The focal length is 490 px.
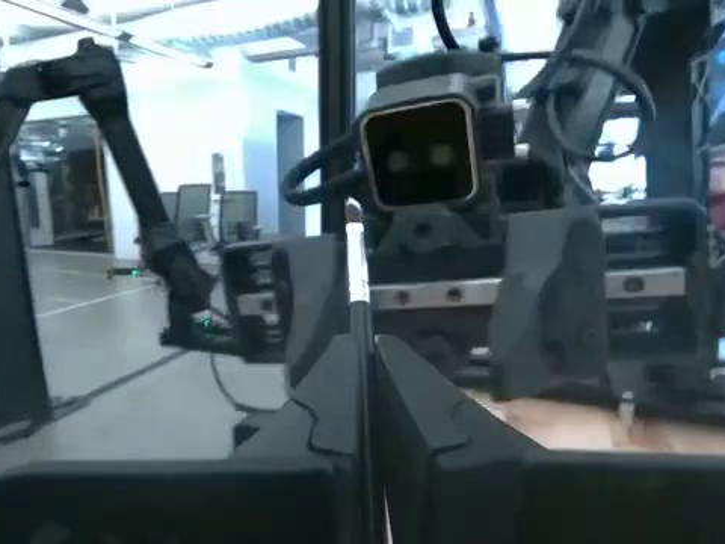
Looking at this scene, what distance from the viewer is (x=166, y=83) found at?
15.121 ft

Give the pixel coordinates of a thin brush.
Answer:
(357, 327)

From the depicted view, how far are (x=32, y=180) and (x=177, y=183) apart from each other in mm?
1304

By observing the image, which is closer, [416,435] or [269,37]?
[416,435]

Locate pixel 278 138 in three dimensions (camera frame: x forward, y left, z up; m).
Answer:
(5.016, 0.877, 1.383)

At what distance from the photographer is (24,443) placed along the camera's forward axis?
1.897m

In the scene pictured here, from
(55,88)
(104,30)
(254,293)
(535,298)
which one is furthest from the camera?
(104,30)

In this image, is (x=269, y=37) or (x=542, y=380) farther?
(x=269, y=37)

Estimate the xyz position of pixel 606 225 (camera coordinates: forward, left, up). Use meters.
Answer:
(0.189, -0.089, 0.017)

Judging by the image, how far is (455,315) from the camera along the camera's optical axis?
204 mm

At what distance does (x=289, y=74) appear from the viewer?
498.7 cm

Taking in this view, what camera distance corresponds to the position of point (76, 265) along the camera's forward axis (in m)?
4.836

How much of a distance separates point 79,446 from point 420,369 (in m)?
2.262

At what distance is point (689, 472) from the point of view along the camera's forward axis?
38 mm

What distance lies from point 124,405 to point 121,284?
260.5 cm

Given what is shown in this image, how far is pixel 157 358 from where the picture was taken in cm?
280.9

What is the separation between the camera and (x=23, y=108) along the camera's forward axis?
646 mm

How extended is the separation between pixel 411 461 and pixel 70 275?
540.3cm
